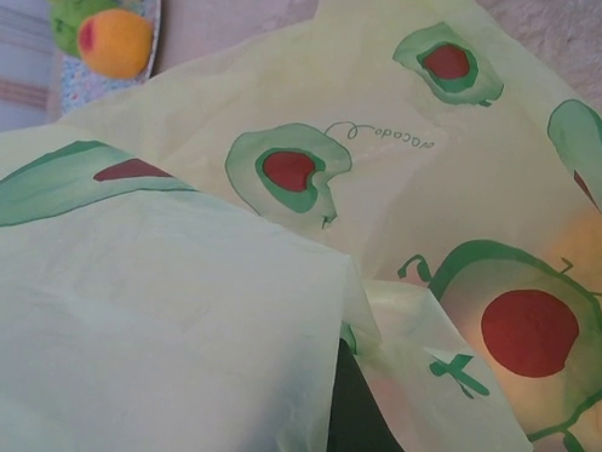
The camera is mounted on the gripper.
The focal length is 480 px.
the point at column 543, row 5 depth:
8.1 inches
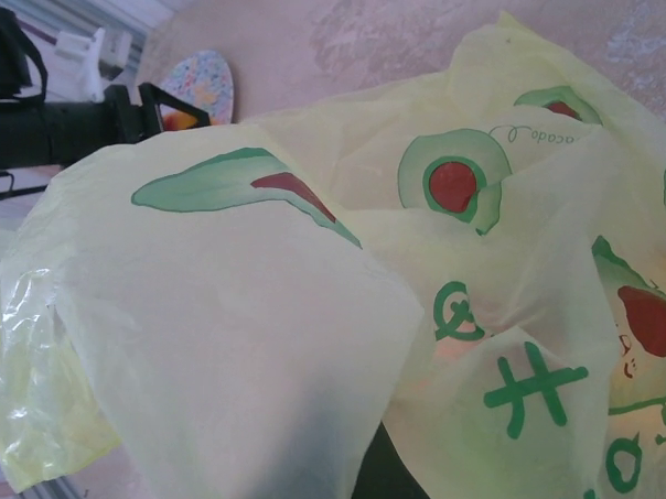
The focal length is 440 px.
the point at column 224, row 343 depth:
3.3 inches
